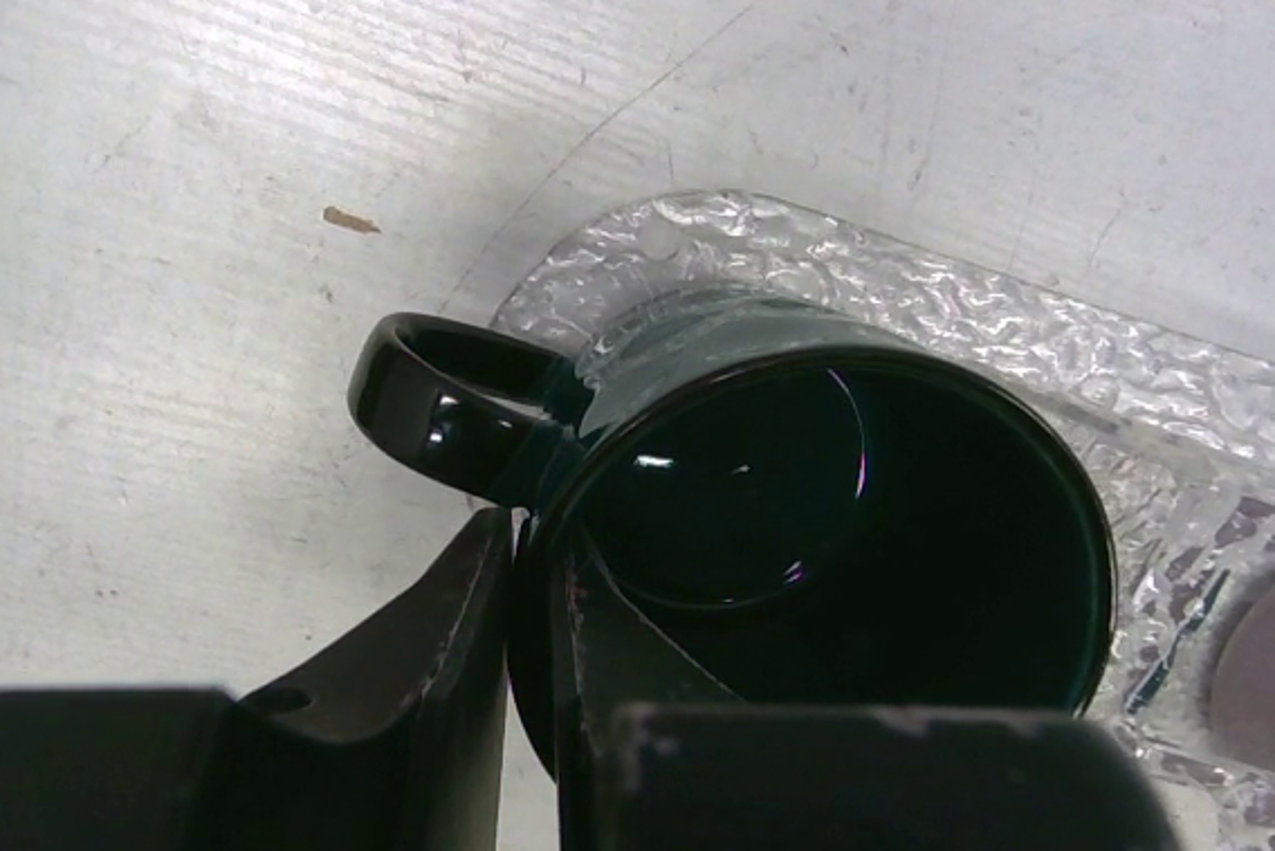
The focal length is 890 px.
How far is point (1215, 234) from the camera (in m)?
0.208
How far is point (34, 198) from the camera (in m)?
0.188
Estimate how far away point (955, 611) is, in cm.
15.8
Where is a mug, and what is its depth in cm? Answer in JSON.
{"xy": [847, 524], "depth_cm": 19.5}
